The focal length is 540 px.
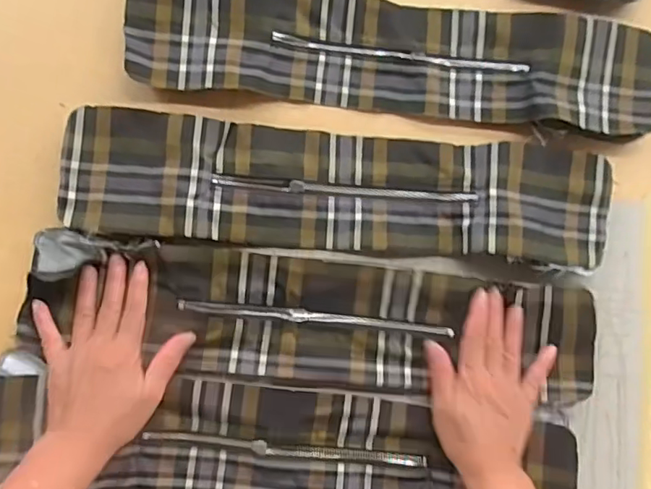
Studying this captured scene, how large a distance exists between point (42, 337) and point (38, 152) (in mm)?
180

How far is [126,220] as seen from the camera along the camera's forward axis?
0.49m

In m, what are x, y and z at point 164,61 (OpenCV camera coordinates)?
(-0.154, -0.175, 0.516)

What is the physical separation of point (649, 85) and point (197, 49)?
0.46m

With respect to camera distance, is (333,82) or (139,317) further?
(333,82)

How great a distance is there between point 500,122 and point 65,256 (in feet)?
1.45

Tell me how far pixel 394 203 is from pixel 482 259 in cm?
10.5

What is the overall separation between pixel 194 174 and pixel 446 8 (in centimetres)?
30.8

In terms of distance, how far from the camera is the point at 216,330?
0.50 meters

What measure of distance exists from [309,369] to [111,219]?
22.9 cm

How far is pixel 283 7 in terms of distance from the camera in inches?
20.98

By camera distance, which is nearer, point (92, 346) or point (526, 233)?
point (92, 346)

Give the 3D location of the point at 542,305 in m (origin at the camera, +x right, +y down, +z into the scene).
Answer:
(0.210, 0.059, 0.521)

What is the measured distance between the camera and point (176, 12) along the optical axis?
0.52 m

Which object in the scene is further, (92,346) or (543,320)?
(543,320)

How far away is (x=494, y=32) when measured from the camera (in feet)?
1.80

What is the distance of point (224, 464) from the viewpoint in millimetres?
503

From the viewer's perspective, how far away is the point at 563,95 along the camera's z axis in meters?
0.54

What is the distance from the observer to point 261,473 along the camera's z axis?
1.647 ft

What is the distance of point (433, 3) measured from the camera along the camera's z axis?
21.85 inches

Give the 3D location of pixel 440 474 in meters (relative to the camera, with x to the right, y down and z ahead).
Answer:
(0.107, 0.215, 0.505)
